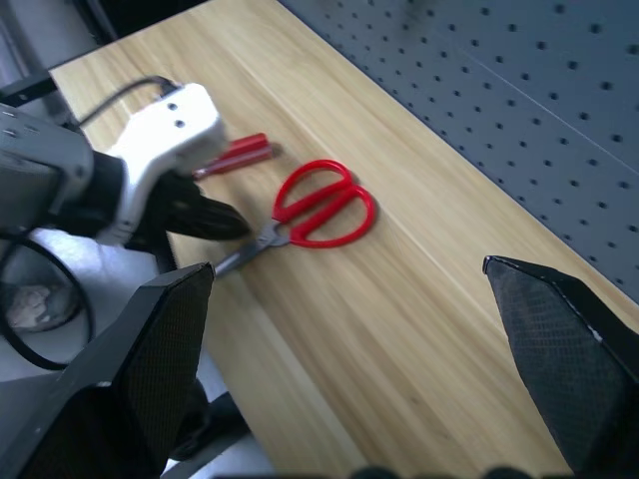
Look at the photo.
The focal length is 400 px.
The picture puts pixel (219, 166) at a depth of 38 centimetres.
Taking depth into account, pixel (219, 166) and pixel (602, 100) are 30 centimetres apart.
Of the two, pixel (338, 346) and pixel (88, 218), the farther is pixel (338, 346).
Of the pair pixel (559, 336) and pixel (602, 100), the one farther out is pixel (602, 100).
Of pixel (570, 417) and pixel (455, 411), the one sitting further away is pixel (455, 411).
